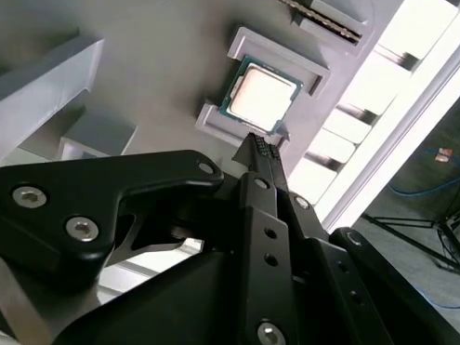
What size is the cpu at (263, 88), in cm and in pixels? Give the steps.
True size ~ 3.5 cm
Edge pixels: (246, 123), (274, 68)
Size in the image = sqrt((274 - 246)**2 + (123 - 68)**2) = 62 px
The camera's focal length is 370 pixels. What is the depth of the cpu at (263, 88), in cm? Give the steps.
Depth = focal length * true size / size in the image = 370 * 3.5 / 62 = 20.9 cm
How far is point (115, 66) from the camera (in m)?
0.219
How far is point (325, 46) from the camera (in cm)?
20.8
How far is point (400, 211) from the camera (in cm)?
132.8
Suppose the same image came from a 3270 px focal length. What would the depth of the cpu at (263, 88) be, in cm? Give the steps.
Depth = focal length * true size / size in the image = 3270 * 3.5 / 62 = 184.6 cm
